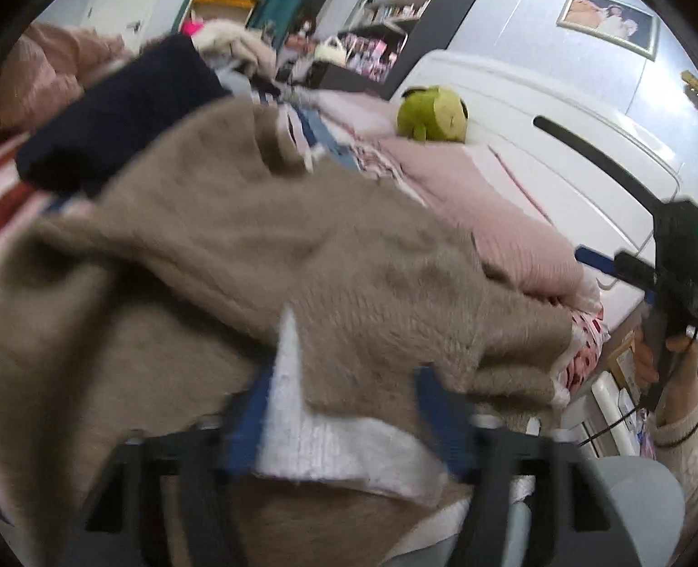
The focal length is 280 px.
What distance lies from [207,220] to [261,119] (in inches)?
7.69

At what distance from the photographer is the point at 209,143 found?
208 mm

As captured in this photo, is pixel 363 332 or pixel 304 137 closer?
pixel 363 332

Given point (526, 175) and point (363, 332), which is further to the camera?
point (526, 175)

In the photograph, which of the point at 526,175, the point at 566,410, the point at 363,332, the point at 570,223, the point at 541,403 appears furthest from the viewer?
the point at 526,175

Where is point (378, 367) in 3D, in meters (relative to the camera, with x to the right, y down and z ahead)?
(0.013, 0.038, 0.121)

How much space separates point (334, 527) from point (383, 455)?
44 mm

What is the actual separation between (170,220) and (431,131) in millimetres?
811

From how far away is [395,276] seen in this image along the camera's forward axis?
0.520ft

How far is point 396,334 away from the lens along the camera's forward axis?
129 mm

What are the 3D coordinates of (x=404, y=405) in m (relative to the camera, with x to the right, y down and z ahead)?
(0.024, 0.053, 0.112)

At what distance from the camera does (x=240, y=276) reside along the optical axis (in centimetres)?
13.9

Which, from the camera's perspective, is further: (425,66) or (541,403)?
(425,66)

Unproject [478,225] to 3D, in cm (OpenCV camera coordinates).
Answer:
(21.1, -9.7, 41.4)

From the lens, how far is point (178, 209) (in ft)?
0.488

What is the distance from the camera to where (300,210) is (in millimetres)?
223

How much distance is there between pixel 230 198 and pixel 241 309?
109 mm

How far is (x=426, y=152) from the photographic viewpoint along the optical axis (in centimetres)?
66.3

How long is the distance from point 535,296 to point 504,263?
121 millimetres

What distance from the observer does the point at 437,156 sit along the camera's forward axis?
0.660m

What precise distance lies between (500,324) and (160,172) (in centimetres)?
26.0

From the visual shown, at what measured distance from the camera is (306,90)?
104.5cm

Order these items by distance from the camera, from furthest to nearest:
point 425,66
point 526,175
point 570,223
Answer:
point 425,66, point 526,175, point 570,223
